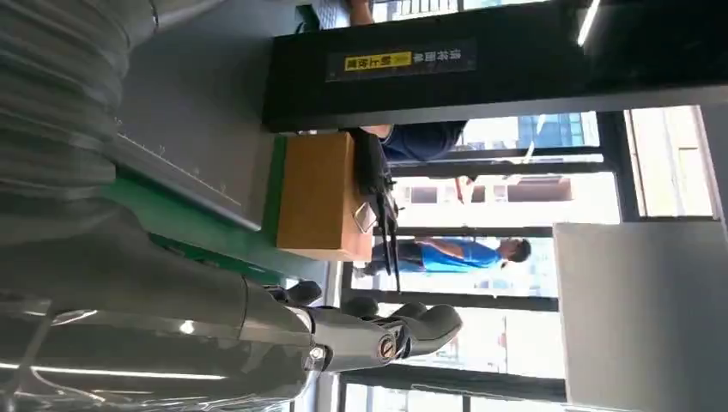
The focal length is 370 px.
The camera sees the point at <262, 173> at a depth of 52.0 cm.
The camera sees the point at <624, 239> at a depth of 240.1 cm.
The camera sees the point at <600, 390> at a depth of 226.3 cm.
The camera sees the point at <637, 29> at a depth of 42.0 cm.
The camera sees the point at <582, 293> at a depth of 239.2 cm.
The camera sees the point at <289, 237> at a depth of 62.2 cm.
